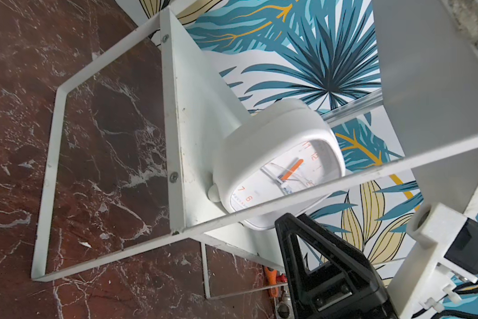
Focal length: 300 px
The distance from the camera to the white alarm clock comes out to 0.194 metres.
